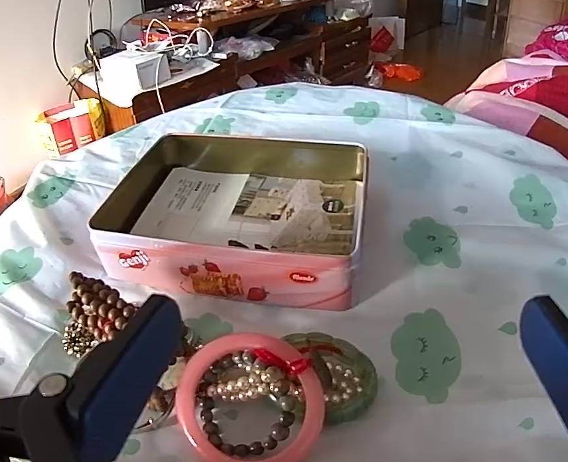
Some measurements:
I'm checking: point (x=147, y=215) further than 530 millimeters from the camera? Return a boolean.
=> False
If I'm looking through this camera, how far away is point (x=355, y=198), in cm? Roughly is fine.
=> 36 centimeters
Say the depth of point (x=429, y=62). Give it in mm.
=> 2631 millimeters
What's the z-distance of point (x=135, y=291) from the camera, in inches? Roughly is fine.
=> 12 inches
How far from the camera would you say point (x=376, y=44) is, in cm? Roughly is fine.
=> 247 centimeters
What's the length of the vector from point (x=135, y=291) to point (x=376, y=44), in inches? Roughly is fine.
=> 103 inches
